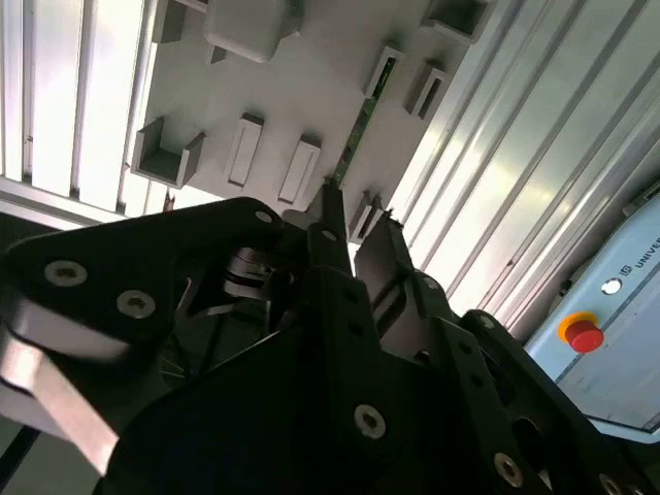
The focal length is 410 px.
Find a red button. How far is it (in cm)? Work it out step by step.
Pixel: (585, 337)
Edge pixels: (573, 324), (595, 349)
Apparent span = √((595 - 573)² + (349 - 324)²) = 33 px
True span ≈ 3.0 cm
Depth = focal length × true span / apparent span = 410 × 3.0 / 33 = 37.3 cm
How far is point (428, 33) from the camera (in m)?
0.285
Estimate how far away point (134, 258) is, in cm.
7.7
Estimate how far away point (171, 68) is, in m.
0.297
